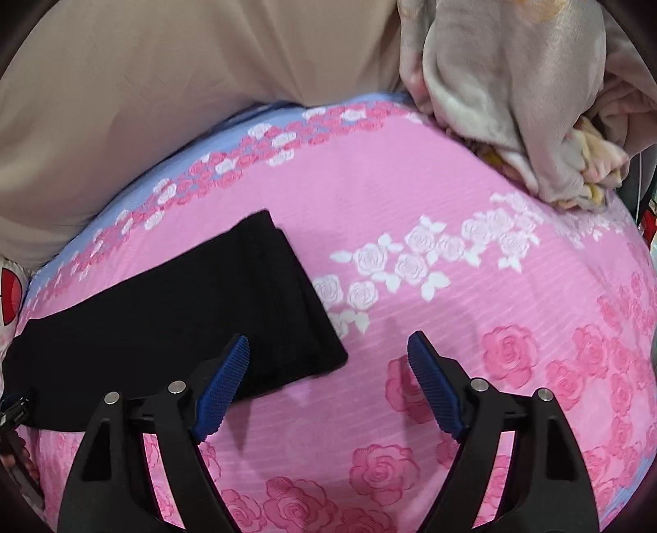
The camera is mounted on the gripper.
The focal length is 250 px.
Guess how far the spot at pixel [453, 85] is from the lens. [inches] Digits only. 8.3
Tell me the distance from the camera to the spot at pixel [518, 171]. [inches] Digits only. 8.0
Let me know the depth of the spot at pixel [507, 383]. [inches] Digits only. 3.9
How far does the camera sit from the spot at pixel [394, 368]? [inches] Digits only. 4.8
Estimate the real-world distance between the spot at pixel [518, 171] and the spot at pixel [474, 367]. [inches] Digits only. 8.9
